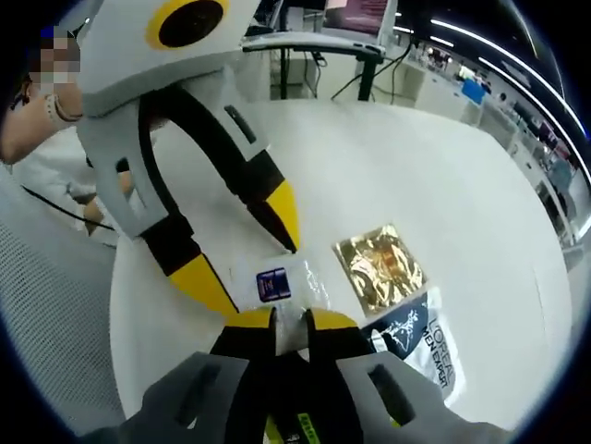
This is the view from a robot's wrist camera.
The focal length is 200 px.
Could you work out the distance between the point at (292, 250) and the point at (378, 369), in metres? Approx. 0.10 m.
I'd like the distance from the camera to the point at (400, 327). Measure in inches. Approx. 4 in.
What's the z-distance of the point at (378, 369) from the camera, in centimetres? Approx. 5 cm.
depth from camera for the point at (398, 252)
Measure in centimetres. Approx. 15 cm.
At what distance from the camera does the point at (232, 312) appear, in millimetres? Approx. 95 mm.
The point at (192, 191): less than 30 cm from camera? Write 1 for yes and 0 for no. 1
